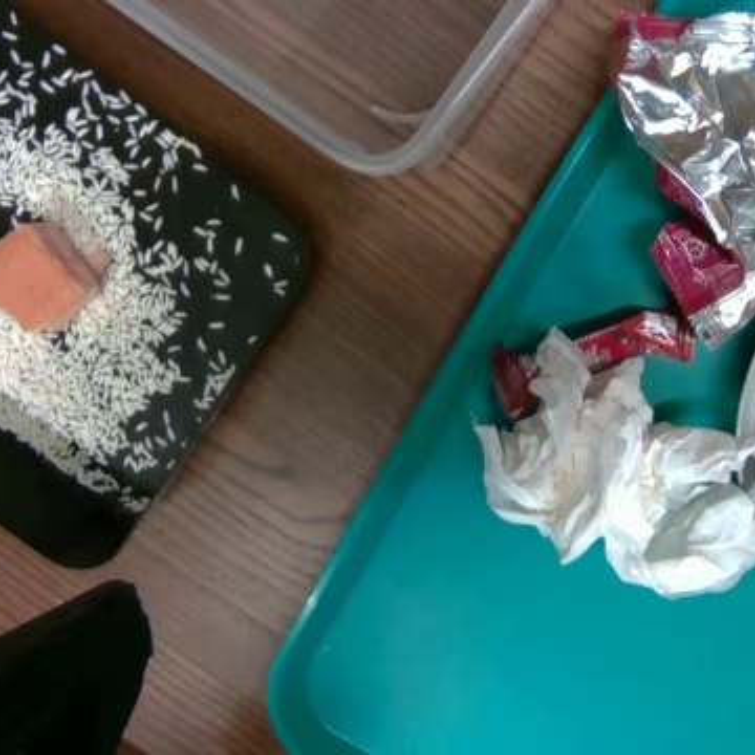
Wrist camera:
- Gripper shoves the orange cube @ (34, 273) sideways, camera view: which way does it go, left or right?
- left
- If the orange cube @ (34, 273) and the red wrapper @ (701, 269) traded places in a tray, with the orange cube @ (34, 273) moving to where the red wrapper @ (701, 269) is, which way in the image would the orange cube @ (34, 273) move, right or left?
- right
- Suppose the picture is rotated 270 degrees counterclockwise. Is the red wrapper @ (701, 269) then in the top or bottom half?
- bottom
